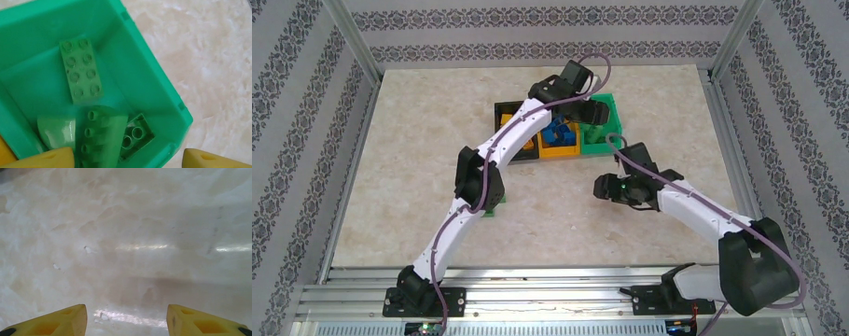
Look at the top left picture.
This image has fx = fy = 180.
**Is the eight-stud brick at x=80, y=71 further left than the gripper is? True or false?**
True

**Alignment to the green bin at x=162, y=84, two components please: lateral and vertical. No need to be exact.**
Right: 0.03 m and up: 0.01 m

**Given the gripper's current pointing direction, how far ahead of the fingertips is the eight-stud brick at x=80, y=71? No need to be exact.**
Roughly 0.10 m

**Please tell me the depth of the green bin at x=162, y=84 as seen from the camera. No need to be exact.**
Roughly 0.15 m

